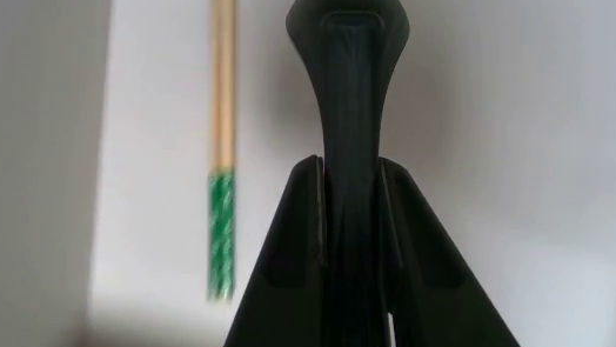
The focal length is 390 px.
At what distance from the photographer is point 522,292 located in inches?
8.65

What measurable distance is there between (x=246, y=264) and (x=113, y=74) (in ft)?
0.459

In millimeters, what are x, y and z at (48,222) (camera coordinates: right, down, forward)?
(-143, 27, 215)

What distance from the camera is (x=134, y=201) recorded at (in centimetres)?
24.2

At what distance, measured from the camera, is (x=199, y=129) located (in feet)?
0.760

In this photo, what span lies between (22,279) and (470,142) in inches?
10.09

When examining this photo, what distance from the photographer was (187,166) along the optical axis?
0.772ft

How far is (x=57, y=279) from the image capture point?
0.226m

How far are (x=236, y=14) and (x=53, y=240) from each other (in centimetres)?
16.5

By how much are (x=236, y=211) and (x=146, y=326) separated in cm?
10.0

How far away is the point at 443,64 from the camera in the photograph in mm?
218

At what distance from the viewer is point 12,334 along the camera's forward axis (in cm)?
20.4

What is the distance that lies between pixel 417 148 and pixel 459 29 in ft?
0.231

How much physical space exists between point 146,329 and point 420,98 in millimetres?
224

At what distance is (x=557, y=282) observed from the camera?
21.7 centimetres

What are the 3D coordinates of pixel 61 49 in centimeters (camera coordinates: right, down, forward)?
(-12.9, -6.5, 20.5)

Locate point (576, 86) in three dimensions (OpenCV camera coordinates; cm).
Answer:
(15.0, -4.9, 20.9)

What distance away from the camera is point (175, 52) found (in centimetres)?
22.8
